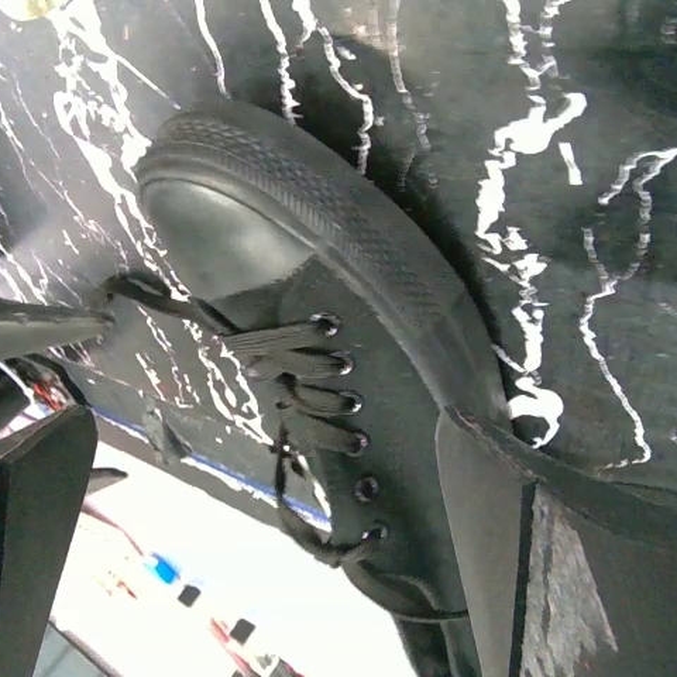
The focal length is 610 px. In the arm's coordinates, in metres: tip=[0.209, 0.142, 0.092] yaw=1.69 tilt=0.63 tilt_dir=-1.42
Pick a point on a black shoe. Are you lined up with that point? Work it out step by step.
Black shoe: at (332, 299)
Going straight down, the gripper lands at: (365, 300)
Gap right in the picture: about -0.008 m
Gap up in the picture: about -0.003 m
Picture right, in the arm's axes = (cos(yaw), sin(yaw)) = (cos(1.69), sin(1.69)) = (-0.119, 0.993)
Picture up, in the arm's axes = (-sin(yaw), cos(yaw)) = (-0.993, -0.119)
Move = gap right * picture right + gap up * picture up = -0.008 * (-0.119, 0.993) + (-0.003) * (-0.993, -0.119) = (0.004, -0.008) m
New position = tip + move = (0.209, 0.142) + (0.004, -0.008) = (0.213, 0.134) m
Length of the move = sqrt(0.004^2 + (-0.008)^2) = 0.009 m
Lined up (within 0.02 m)? 0.009 < 0.02, so yes
